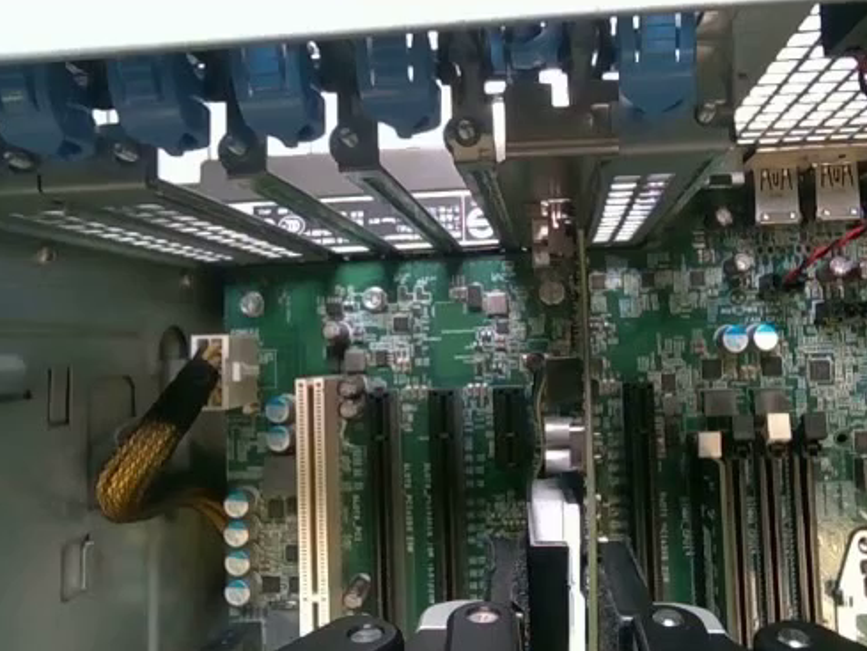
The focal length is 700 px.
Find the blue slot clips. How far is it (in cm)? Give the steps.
Position in the image: (399, 77)
Edge pixels: (360, 90), (434, 81)
Size in the image = sqrt((434 - 360)^2 + (90 - 81)^2) = 75 px
True size: about 1.2 cm
Distance = focal length * true size / size in the image = 700 * 1.2 / 75 = 11.2 cm
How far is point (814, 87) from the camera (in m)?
0.147
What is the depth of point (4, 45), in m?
0.081
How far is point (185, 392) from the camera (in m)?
0.177
